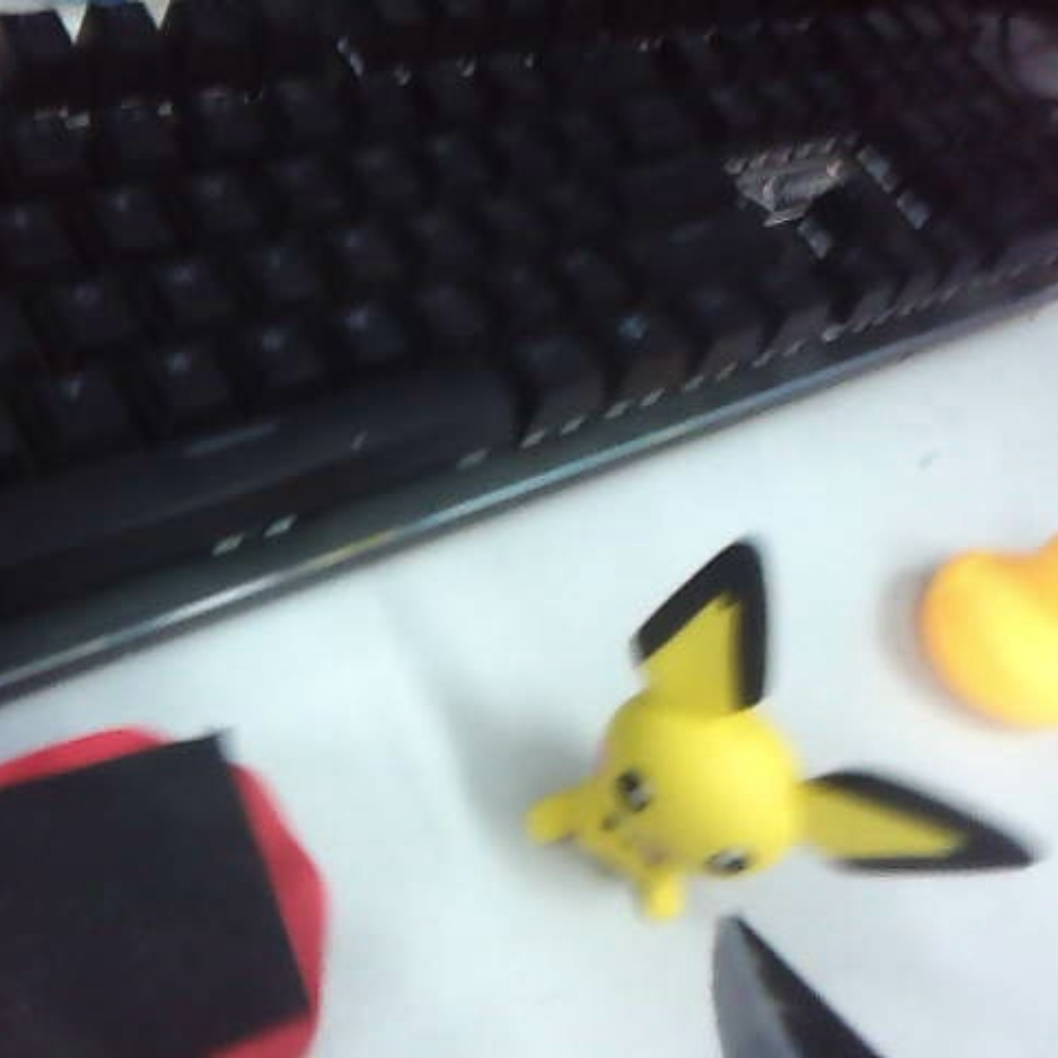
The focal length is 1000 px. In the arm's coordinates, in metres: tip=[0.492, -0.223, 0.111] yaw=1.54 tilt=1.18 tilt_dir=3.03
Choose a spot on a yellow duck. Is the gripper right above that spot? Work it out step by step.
Yellow duck: pixel (1012, 622)
Going straight down, the gripper lands at: (297, 987)
Gap right in the picture ≈ 0.147 m
Gap up in the picture ≈ 0.091 m
Picture right, in the arm's axes = (cos(yaw), sin(yaw)) = (cos(1.54), sin(1.54)) = (0.031, 1.000)
Picture up, in the arm's axes = (-sin(yaw), cos(yaw)) = (-1.000, 0.031)
Move = gap right * picture right + gap up * picture up = 0.147 * (0.031, 1.000) + 0.091 * (-1.000, 0.031) = (-0.086, 0.150) m
New position = tip + move = (0.492, -0.223) + (-0.086, 0.150) = (0.406, -0.073) m
Length of the move = sqrt((-0.086)^2 + 0.150^2) = 0.173 m
Lined up (within 0.02 m)? 0.173 >= 0.02, so no
